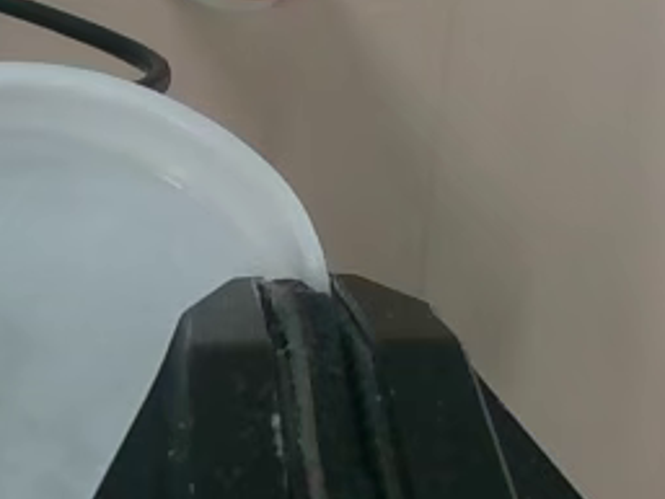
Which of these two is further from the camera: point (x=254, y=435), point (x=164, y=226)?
point (x=164, y=226)
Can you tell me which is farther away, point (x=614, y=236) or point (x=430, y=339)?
point (x=614, y=236)
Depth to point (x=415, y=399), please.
71 millimetres
